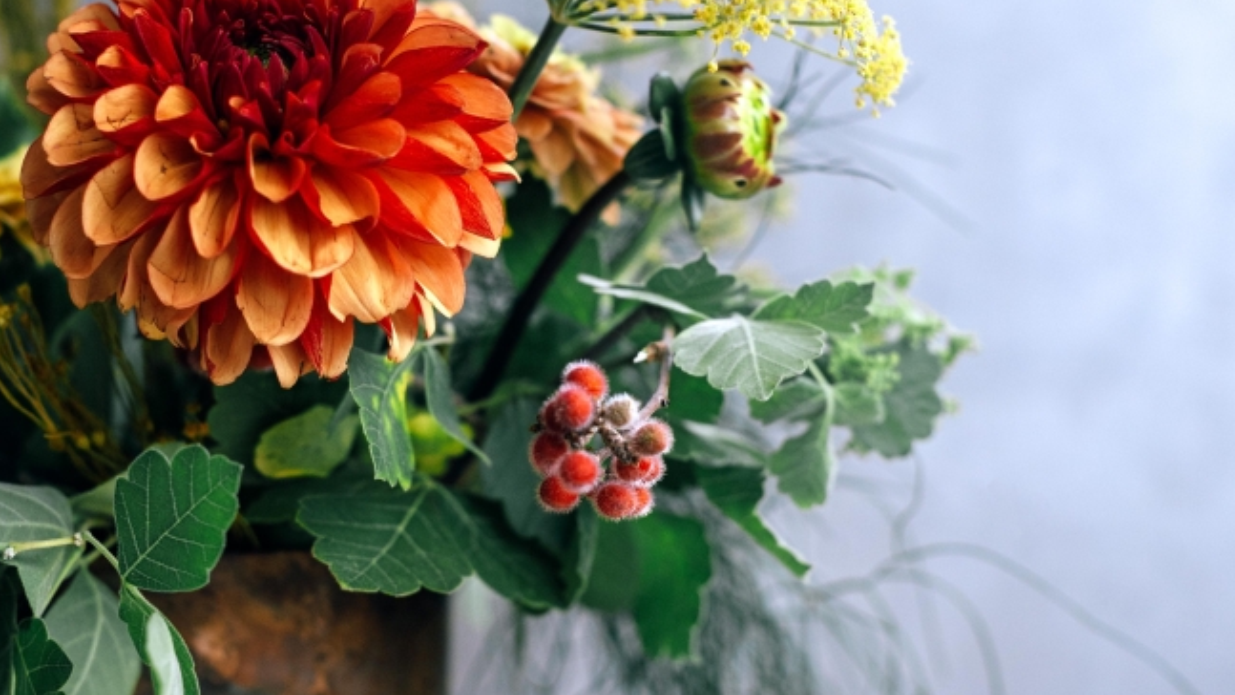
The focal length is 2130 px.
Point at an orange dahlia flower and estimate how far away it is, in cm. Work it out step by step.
Position in the image: (268, 151)
Opposite edges: (31, 102), (497, 193)
Span in pixels = √((497 − 31)² + (193 − 102)²) = 475 px
Actual span ≈ 9.7 cm
Distance = focal length × actual span / span in pixels = 2130 × 9.7 / 475 = 43.5 cm
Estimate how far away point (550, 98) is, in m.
0.499
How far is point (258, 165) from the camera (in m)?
0.432
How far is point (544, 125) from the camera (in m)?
0.497
